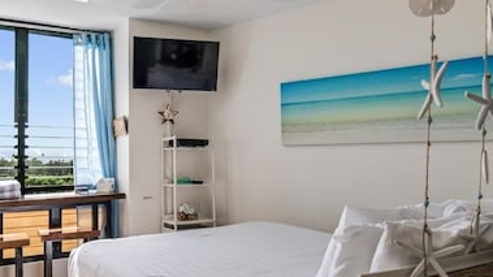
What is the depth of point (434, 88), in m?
0.825
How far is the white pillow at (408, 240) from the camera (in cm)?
97.3
